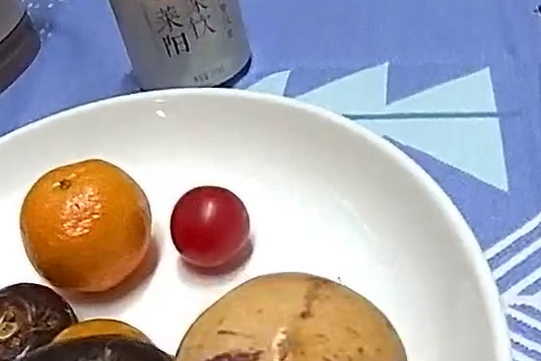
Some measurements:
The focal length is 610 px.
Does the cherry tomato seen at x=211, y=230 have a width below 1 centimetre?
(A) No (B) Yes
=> (A) No
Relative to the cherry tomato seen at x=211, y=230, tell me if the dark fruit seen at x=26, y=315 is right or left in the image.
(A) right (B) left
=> (B) left
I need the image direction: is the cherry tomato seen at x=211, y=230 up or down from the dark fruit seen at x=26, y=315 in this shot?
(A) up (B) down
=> (A) up
